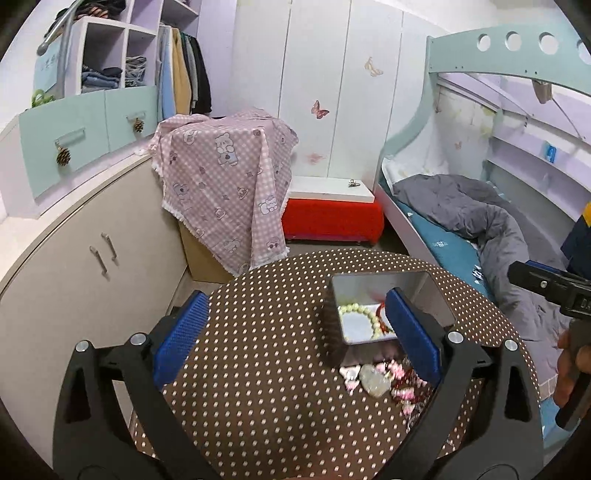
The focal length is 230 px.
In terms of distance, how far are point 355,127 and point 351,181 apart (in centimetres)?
39.5

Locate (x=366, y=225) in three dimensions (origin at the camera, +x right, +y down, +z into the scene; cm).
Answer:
(46.4, -2.3, 148.2)

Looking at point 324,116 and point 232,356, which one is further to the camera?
point 324,116

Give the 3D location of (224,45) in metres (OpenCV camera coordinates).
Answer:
(-0.458, -1.162, 1.054)

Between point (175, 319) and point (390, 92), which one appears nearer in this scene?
point (175, 319)

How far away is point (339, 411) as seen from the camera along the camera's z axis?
17.7cm

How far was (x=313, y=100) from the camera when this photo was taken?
4.470ft

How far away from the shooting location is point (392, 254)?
0.402 metres

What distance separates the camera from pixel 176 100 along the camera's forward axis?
86.5cm

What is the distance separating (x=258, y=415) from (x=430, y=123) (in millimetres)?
1919

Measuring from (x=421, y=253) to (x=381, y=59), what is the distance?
1.306 metres

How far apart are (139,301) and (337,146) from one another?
1.504 meters

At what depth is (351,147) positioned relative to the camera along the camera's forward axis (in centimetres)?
154.2

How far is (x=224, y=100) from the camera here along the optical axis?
1262 mm

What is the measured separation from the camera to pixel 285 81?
128.1cm

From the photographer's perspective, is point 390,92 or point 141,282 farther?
point 390,92

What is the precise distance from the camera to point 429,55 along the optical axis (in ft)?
3.565
